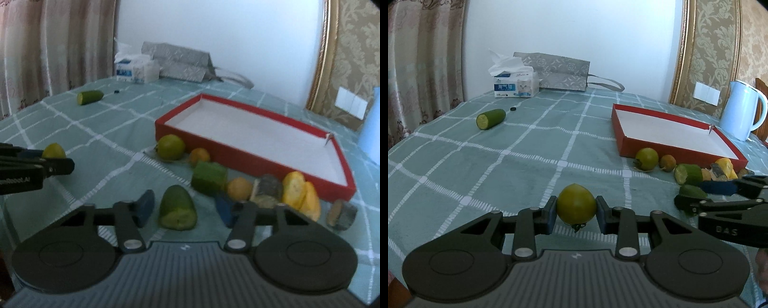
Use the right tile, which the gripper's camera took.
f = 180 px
A grasp on the round green fruit at (577, 206) requires a jaw opening of about 32 mm.
The distance between the lens and the tissue box at (516, 85) is 486 mm.
